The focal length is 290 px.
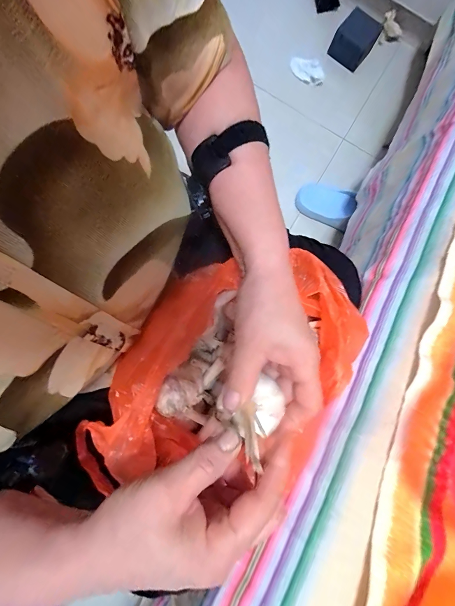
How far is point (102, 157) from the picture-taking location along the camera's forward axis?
0.592 feet

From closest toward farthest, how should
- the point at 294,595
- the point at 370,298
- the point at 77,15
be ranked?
the point at 77,15 → the point at 294,595 → the point at 370,298

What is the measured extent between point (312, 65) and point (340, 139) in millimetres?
210

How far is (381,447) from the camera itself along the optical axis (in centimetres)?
29.4

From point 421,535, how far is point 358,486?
2.35 inches

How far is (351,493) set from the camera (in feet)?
0.934

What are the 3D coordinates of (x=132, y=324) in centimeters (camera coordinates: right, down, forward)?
(-8.8, 2.0, 27.2)

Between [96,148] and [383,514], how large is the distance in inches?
14.76

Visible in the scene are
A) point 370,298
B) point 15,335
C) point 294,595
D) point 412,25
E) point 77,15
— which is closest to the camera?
point 77,15

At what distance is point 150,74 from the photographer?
8.45 inches

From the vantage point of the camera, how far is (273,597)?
0.272 metres

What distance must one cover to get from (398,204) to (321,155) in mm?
605

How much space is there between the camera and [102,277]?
0.220 m

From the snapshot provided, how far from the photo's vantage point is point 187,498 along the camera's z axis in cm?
17.3

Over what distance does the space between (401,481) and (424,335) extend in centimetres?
14.9

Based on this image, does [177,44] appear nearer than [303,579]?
Yes

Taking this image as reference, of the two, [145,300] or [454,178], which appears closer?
[145,300]

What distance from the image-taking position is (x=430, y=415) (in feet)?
0.975

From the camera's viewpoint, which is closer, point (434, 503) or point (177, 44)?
point (177, 44)

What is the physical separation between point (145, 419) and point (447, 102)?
651 millimetres

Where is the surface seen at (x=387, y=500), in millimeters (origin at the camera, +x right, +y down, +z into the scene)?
(149, 185, 274)

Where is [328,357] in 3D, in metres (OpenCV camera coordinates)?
(0.087, 0.047, 0.253)

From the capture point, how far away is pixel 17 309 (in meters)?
0.185
